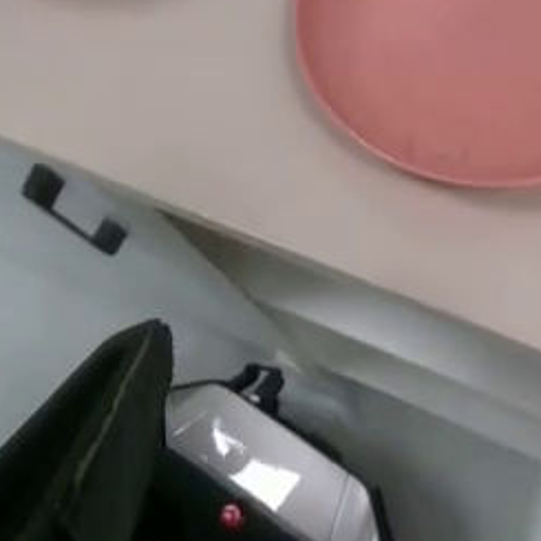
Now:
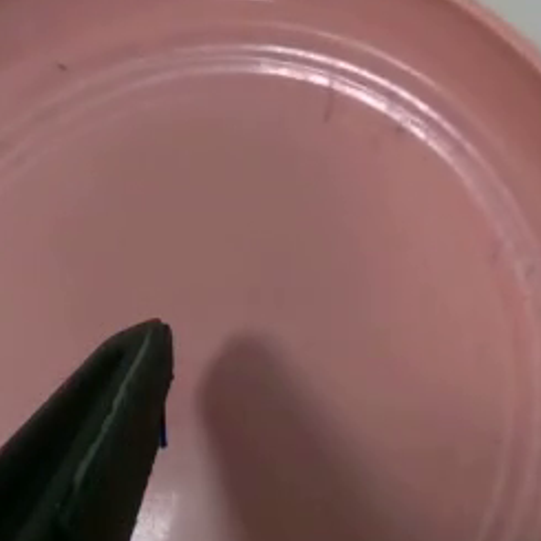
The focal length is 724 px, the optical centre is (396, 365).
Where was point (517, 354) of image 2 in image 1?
out of view
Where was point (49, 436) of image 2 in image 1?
on the gripper
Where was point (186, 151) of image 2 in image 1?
out of view
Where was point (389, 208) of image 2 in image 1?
out of view
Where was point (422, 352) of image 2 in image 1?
out of view
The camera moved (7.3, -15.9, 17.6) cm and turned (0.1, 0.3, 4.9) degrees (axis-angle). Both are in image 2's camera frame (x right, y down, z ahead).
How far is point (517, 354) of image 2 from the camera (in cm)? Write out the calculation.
In image 1: out of view, so can't triangulate
Estimated depth ≈ 13.7 cm
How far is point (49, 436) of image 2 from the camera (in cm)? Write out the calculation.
In image 1: it moves with the camera, so can't triangulate
Estimated depth ≈ 8.9 cm
